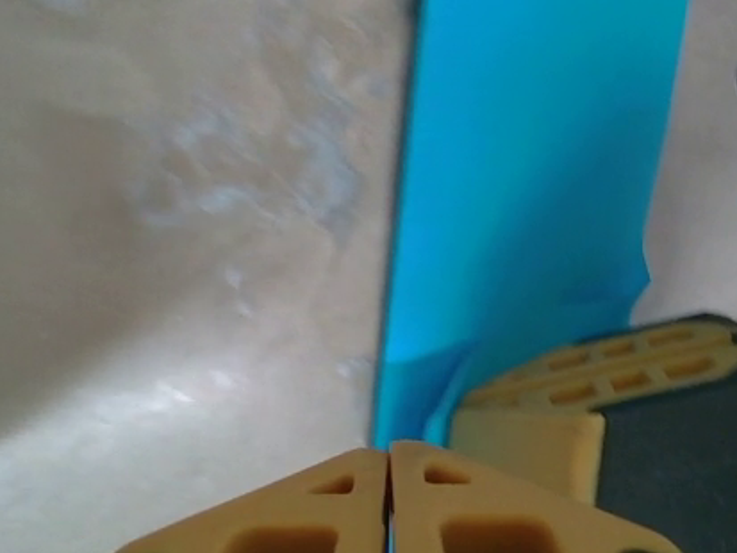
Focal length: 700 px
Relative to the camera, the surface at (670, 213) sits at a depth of 8in.
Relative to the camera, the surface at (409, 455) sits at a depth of 3in.
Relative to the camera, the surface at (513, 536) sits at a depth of 3in.
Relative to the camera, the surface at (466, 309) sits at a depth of 6in.
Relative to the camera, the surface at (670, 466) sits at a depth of 5in.
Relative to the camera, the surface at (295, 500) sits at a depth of 3in.
